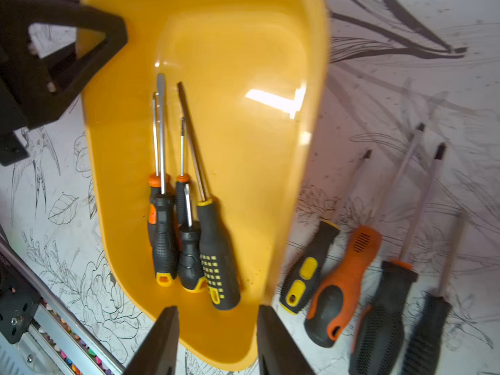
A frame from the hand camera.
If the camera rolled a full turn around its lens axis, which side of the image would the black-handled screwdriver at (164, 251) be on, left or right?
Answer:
Left
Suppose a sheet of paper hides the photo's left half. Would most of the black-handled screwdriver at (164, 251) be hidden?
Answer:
Yes
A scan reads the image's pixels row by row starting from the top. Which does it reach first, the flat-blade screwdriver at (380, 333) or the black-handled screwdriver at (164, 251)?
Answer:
The black-handled screwdriver
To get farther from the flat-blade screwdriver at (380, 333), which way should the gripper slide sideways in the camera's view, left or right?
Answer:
Left
